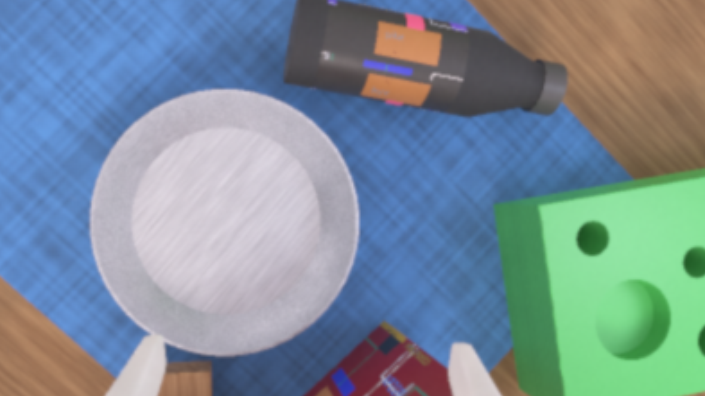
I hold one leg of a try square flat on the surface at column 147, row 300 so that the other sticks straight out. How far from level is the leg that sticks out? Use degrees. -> 33 deg
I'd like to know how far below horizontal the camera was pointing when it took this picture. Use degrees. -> 78 deg
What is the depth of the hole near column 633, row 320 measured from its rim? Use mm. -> 14 millimeters
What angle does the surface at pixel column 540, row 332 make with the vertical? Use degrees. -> 0 deg
